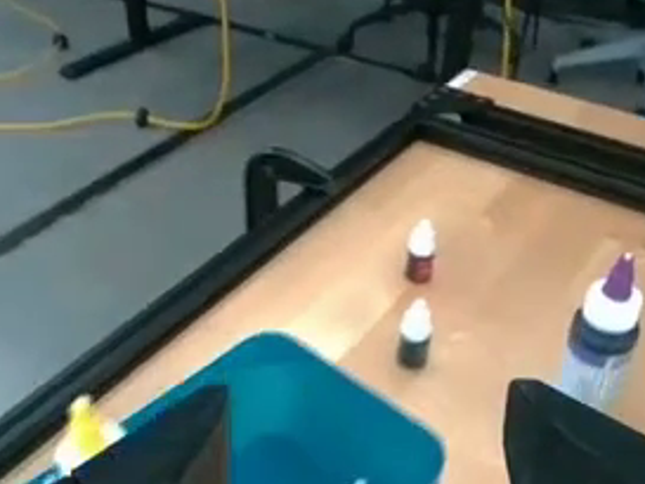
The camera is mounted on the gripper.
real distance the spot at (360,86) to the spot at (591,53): 2.8 feet
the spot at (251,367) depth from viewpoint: 1.3 feet
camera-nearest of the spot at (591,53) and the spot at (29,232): the spot at (29,232)
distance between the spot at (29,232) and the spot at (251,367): 6.0 feet
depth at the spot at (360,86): 9.5 feet
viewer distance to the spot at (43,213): 7.1 feet
